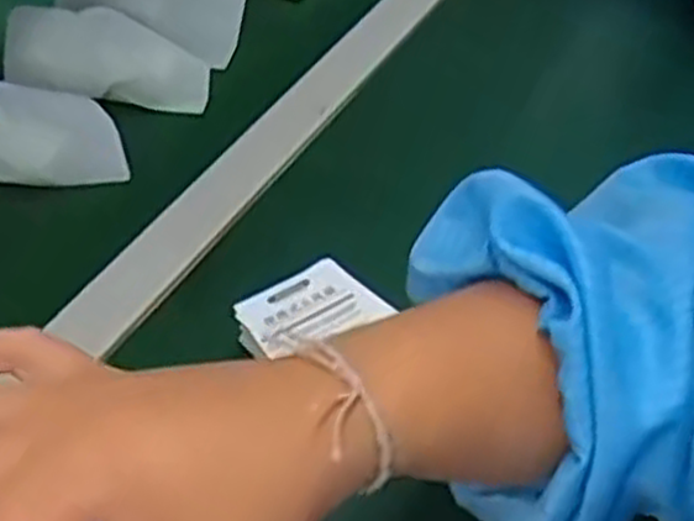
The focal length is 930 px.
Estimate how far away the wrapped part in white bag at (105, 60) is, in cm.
64.5
